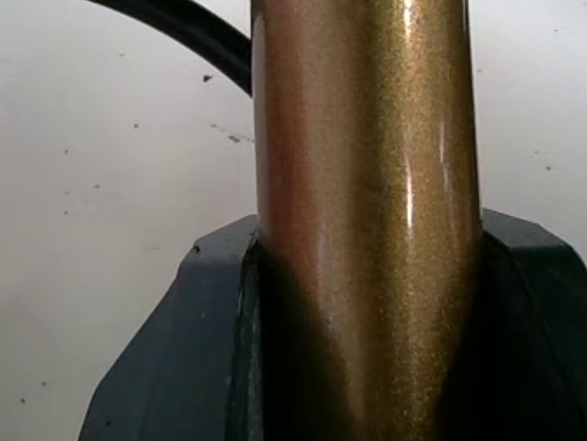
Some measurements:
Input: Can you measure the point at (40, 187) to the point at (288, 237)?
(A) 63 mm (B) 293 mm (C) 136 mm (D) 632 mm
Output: C
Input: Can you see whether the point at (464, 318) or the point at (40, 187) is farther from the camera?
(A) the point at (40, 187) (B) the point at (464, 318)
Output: A
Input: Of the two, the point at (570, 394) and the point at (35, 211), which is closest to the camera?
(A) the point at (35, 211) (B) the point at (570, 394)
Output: B
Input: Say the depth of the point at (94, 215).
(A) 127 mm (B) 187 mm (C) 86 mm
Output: B
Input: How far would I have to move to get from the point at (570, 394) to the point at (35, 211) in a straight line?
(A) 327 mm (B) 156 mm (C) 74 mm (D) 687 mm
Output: B
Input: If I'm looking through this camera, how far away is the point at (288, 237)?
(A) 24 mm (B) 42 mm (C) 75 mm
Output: C
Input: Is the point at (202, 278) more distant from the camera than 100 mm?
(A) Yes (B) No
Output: B
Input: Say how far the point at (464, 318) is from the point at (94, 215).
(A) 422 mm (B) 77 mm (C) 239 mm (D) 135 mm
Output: D
